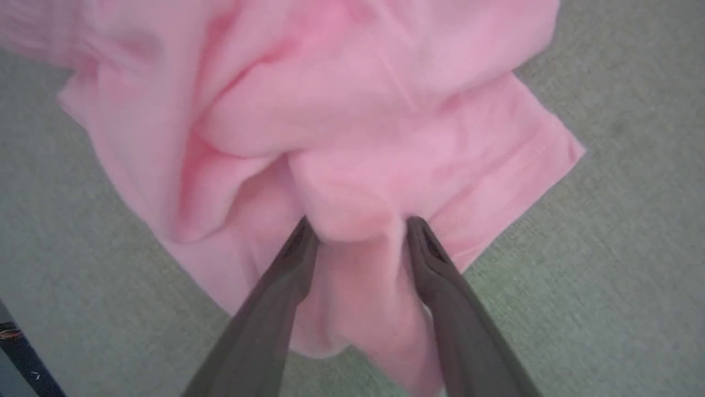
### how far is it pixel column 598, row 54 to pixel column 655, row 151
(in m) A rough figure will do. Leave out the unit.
0.05

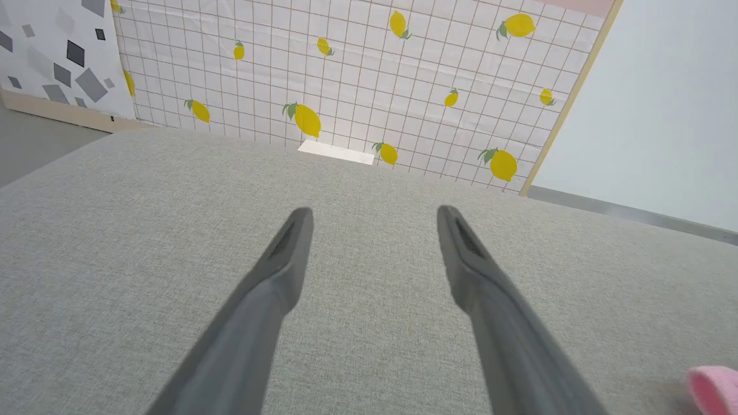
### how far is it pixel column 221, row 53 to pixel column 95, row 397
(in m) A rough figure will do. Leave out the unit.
0.82

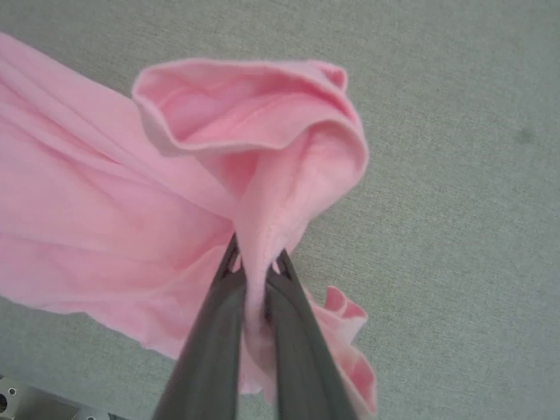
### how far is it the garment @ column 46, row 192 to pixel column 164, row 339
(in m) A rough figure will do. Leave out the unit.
0.11

